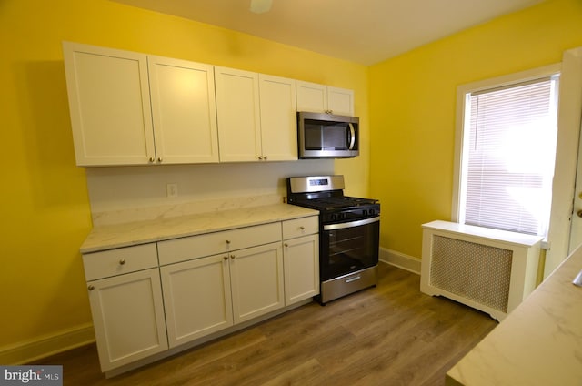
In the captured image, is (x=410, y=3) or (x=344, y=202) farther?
(x=344, y=202)

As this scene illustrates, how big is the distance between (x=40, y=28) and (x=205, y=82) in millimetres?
1110

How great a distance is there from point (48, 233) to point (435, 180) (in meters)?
3.54

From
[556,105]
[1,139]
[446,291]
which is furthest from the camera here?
[446,291]

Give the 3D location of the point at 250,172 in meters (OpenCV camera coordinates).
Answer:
(-0.41, -0.21, 2.58)

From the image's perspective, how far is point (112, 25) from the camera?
193 centimetres

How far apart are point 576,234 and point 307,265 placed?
6.93ft

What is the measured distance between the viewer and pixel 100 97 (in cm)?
168

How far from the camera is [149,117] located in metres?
1.83

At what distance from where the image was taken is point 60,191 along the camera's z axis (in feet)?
6.14

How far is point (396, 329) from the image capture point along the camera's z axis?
6.86ft

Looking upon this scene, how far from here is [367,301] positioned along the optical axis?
250 cm

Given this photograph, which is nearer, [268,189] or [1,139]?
[1,139]

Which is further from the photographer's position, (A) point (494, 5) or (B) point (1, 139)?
(A) point (494, 5)

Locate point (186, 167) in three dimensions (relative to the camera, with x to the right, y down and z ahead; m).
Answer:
(-0.93, -0.22, 2.28)

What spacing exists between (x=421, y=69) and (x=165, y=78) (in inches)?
103

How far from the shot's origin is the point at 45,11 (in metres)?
1.75

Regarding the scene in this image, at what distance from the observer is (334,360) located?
70.1 inches

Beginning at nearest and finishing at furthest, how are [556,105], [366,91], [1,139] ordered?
[1,139]
[556,105]
[366,91]

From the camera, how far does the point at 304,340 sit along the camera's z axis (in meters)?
1.98

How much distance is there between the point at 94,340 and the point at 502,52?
4.20 metres

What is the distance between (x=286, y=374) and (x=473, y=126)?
274 cm

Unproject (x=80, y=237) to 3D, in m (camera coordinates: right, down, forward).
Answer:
(-1.60, 0.34, 1.94)
